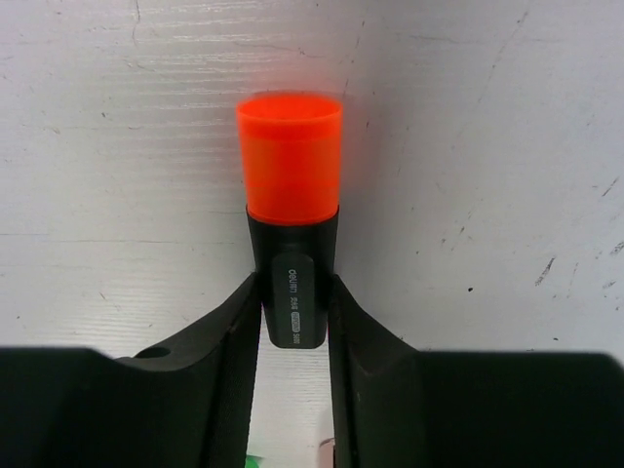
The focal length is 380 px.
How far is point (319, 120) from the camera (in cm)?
9.3
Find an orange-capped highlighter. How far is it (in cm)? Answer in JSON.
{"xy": [289, 131], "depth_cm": 9.3}
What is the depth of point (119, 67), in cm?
9.7
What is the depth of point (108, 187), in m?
0.121
